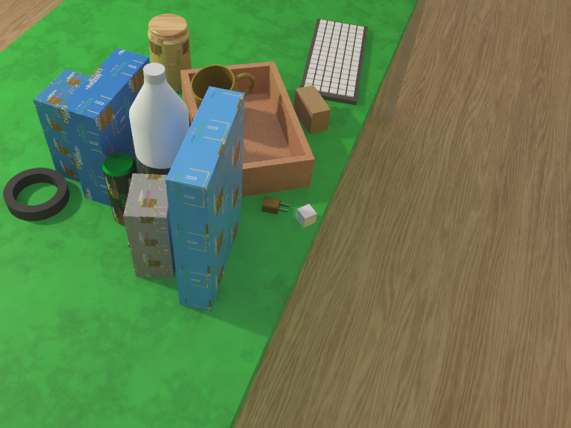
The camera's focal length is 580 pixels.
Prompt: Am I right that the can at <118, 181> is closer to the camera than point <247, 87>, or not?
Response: Yes.

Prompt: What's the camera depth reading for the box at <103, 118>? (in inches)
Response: 36.0

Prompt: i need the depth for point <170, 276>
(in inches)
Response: 38.0

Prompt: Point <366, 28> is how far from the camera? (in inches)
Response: 57.7

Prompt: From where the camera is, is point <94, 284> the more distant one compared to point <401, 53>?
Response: No.

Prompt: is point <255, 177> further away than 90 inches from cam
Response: No.

